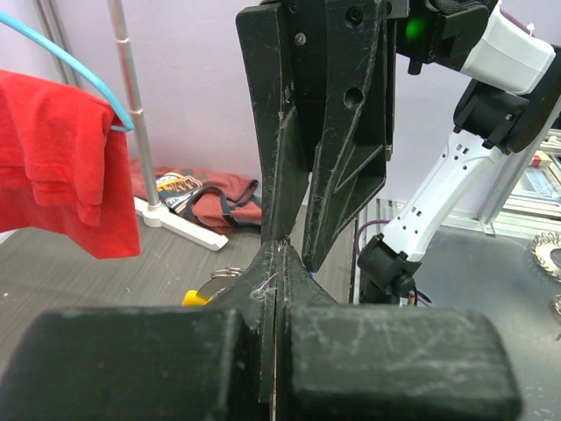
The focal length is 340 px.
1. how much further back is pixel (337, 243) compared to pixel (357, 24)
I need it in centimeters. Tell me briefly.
My estimate is 59.2 cm.
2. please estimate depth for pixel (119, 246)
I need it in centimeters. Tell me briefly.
About 49.0 cm.
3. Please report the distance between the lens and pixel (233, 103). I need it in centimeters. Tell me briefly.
Close to 77.6 cm.
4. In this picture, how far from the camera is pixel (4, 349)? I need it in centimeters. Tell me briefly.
Pixel (4, 349) sits about 52.3 cm away.
